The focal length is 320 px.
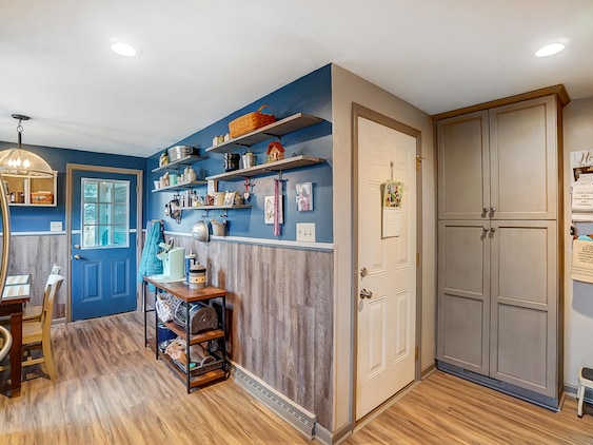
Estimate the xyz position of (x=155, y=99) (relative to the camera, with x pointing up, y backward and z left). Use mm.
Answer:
(990, -2568, 1140)

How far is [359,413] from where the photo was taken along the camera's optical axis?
2170 mm

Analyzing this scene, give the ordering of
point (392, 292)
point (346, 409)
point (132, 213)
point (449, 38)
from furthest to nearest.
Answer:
point (132, 213), point (392, 292), point (346, 409), point (449, 38)

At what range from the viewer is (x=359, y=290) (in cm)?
214

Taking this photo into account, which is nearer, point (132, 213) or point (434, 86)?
point (434, 86)

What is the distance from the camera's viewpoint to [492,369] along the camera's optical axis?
260 centimetres

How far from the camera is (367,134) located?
7.24ft

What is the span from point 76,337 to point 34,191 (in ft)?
6.35

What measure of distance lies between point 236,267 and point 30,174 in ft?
8.34

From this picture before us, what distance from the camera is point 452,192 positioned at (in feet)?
9.36

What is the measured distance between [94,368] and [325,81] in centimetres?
319

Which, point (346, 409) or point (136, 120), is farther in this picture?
point (136, 120)

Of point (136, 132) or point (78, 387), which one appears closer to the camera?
point (78, 387)

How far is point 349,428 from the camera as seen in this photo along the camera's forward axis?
2051 mm

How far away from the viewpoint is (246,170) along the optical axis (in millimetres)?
2363

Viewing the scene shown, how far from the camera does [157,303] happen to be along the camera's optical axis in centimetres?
312

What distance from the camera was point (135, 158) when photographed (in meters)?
4.85

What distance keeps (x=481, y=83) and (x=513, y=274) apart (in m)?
1.46

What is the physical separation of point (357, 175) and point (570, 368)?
2285mm

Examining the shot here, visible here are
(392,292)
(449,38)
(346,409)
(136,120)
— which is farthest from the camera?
(136,120)

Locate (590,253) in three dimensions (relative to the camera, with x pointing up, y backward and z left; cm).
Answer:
(-23, -233, -213)

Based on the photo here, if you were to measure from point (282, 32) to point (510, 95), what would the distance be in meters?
1.87

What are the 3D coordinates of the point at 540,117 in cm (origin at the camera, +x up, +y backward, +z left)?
(77, -236, -180)
